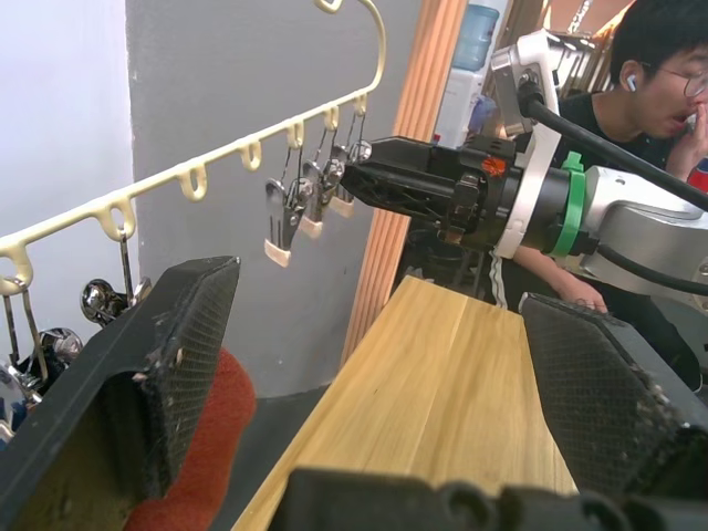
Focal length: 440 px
### Depth of the person from the viewer? In millimetres, please. It may not be in the frame, in which case answer "skip".
777 mm

### how far apart the surface at (648, 85) and the surface at (163, 343)
In millimetres, please.
979 mm

### For the surface at (149, 53) and the surface at (434, 61), how much farther from the camera is the first? In millimetres, please.
92 mm

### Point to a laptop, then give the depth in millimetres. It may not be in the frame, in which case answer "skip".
skip

